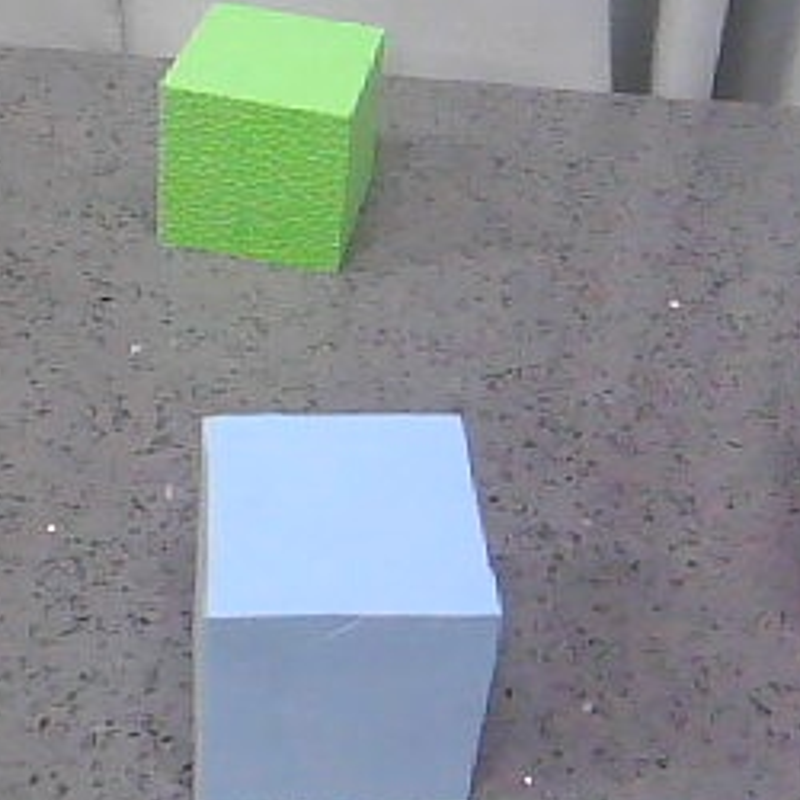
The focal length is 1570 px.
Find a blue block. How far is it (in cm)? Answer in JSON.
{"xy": [344, 628], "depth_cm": 31.1}
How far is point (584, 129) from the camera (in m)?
0.602
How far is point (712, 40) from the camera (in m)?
0.631
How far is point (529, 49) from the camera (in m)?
0.623
